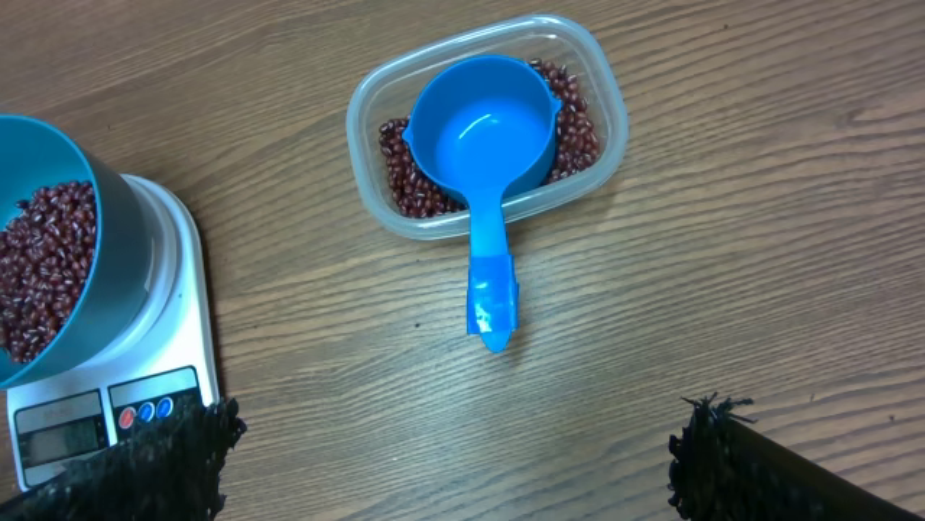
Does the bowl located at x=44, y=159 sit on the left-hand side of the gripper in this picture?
yes
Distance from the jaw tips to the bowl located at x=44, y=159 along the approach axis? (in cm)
24
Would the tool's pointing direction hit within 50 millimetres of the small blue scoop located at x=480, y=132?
yes
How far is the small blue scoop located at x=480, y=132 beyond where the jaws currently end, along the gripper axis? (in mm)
251
